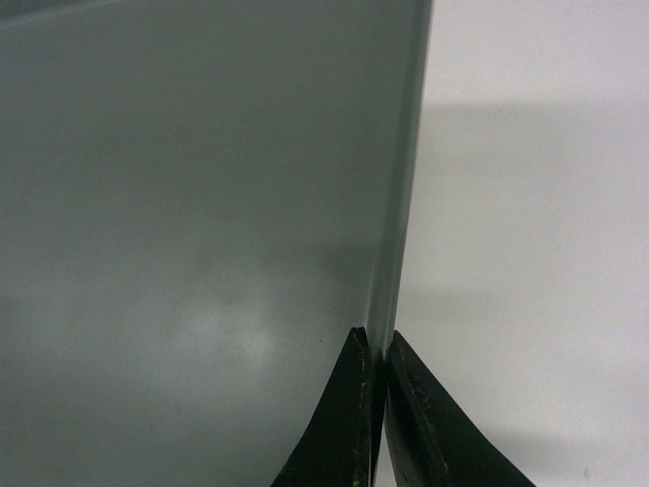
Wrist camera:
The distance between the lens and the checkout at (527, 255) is 23.0 cm.
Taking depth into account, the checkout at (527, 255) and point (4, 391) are 24.7 cm apart.
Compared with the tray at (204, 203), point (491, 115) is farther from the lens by 13.4 cm.
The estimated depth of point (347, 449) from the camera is 6.4 cm.
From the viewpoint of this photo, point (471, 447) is 6.5 cm away.
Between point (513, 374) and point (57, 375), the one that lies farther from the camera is point (513, 374).
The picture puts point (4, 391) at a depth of 14.1 cm.
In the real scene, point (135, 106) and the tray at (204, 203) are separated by 5.6 cm, point to point.
